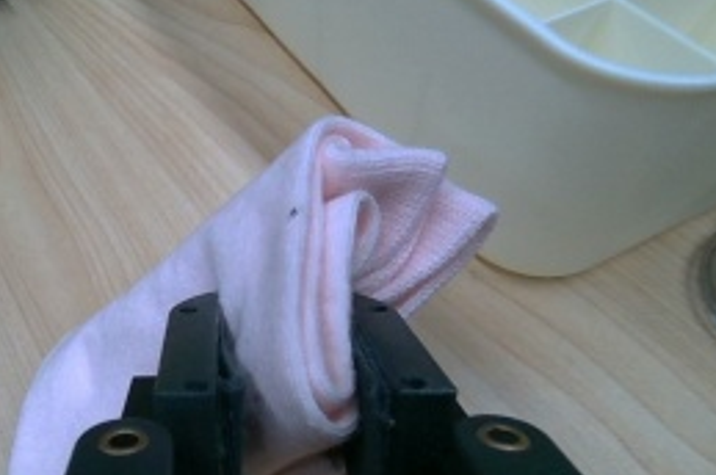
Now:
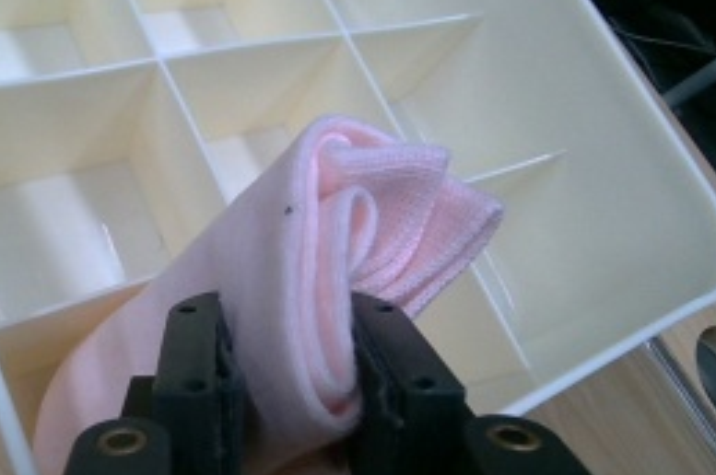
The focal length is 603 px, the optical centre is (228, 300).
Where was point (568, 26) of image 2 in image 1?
out of view
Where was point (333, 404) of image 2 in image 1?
moved
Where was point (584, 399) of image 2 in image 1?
out of view
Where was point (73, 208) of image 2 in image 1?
hidden
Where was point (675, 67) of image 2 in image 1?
out of view
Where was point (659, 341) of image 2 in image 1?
out of view
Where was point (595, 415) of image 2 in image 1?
out of view
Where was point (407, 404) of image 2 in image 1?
on the gripper
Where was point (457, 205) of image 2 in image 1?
moved
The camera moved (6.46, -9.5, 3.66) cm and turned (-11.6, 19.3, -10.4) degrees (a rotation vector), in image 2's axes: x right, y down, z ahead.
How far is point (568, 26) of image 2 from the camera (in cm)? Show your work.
Same point in image 1: out of view, so can't triangulate
Estimated depth ~ 19.1 cm
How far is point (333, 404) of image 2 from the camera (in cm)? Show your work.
Same point in image 1: it moved, so can't triangulate
Estimated depth ~ 8.1 cm
